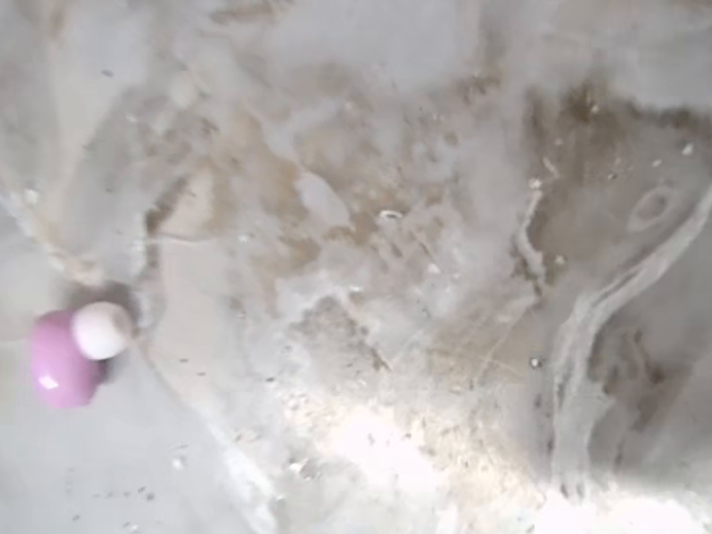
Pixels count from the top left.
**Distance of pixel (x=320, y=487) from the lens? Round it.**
approx. 16cm

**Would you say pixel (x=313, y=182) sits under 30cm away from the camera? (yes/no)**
yes

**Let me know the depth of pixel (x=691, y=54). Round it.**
approx. 12cm

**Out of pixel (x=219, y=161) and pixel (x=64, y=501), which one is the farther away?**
pixel (x=64, y=501)

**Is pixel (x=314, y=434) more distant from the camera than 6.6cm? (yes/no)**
yes

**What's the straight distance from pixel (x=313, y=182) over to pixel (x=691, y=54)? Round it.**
approx. 7cm

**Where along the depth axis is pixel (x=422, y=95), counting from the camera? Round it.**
approx. 14cm

